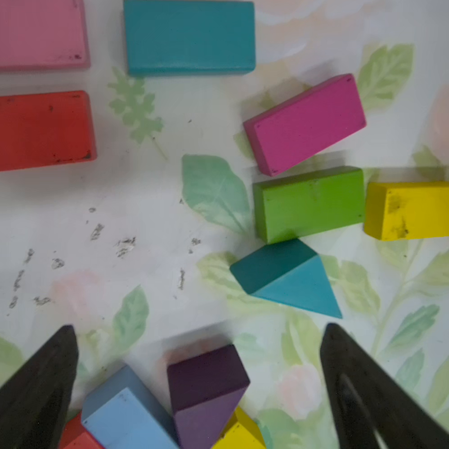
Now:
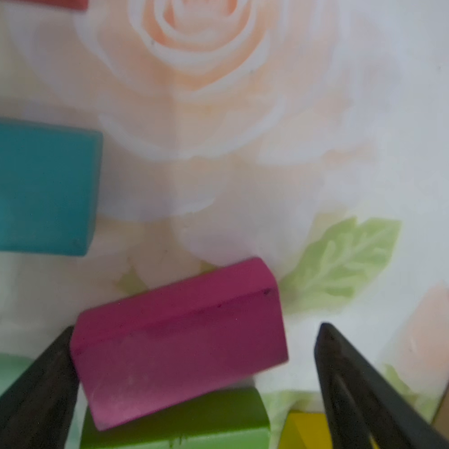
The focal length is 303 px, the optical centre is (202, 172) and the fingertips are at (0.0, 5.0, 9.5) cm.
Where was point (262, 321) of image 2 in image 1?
[350, 100]
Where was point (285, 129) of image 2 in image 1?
out of view
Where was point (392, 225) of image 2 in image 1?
[409, 47]
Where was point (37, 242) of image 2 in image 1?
[233, 64]
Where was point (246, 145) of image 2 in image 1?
[318, 8]
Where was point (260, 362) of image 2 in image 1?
[353, 127]
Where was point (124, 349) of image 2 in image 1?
[279, 124]
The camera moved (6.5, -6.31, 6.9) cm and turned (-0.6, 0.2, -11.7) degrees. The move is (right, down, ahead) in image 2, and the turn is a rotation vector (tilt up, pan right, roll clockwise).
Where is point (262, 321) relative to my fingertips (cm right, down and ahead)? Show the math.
In image 1: (350, 100)
Lens distortion: small, but non-square pixels can throw off triangulation
Estimated depth ≈ 9.2 cm
Right of the camera ≈ 1.8 cm
Down from the camera ≈ 4.3 cm
Offset = (right, down, depth) - fingertips = (1.8, 4.3, 9.2) - (0.0, 5.0, 9.5) = (1.8, -0.7, -0.3) cm
Between the fingers? yes
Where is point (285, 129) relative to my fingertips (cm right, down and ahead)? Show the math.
In image 1: out of view, so can't triangulate
Estimated depth ≈ 9.7 cm
Right of the camera = (x - centre x) · depth / focal length = (285 - 202) · 9.7 / 303 = 2.7 cm
Down from the camera = (y - centre y) · depth / focal length = (129 - 172) · 9.7 / 303 = -1.4 cm
Offset = (right, down, depth) - fingertips = (2.7, -1.4, 9.7) - (0.0, 5.0, 9.5) = (2.7, -6.4, 0.2) cm
Between the fingers? no
